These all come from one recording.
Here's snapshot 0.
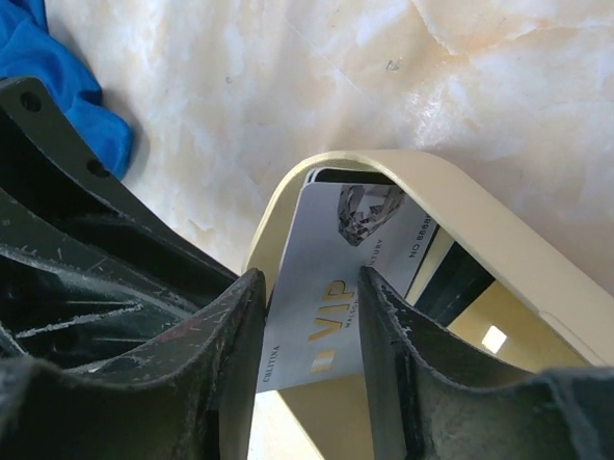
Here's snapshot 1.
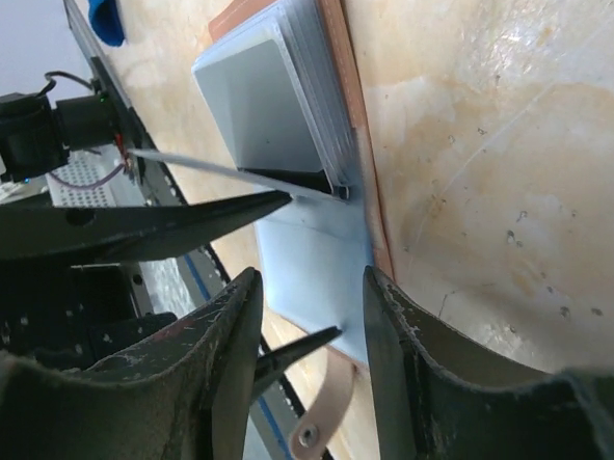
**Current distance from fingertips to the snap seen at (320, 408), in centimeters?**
~9.7cm

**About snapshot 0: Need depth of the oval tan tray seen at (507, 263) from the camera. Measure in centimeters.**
~10.4cm

